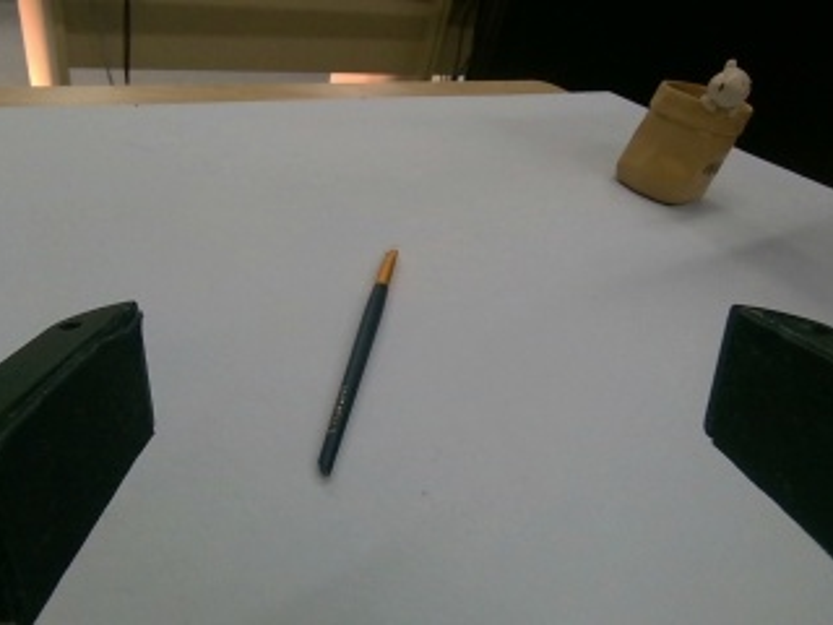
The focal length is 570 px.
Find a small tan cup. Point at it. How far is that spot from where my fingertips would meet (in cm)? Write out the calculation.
Where the fingertips would meet: at (420, 344), depth ~ 11.2 cm
Small tan cup: at (685, 136), depth ~ 41.3 cm
Ahead = object depth - fingertip depth = 41.3 - 11.2 = 30.1 cm
Right of the fingertips ~ 22.5 cm
Down from the fingertips ~ -13.5 cm
Distance = sqrt(ahead**2 + right**2 + down**2) = sqrt(30.1**2 + 22.5**2 + (-13.5)**2) = 39.9 cm
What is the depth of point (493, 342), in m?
0.252
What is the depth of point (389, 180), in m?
0.372
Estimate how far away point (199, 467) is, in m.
0.172
